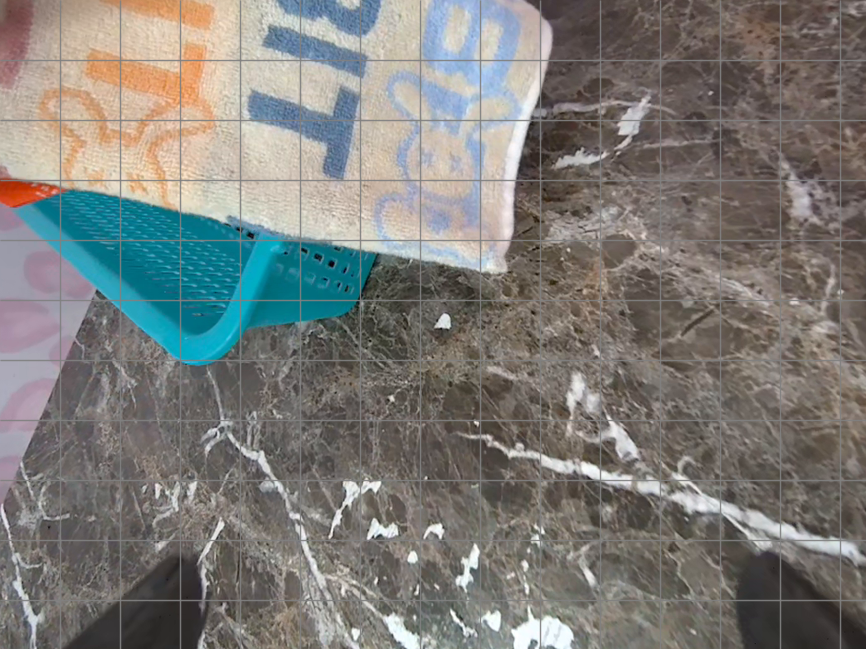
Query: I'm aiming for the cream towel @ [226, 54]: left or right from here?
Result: left
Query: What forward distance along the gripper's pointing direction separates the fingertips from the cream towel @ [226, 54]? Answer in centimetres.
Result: 16.8
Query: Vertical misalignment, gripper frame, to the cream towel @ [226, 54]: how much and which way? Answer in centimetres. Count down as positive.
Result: -6.0
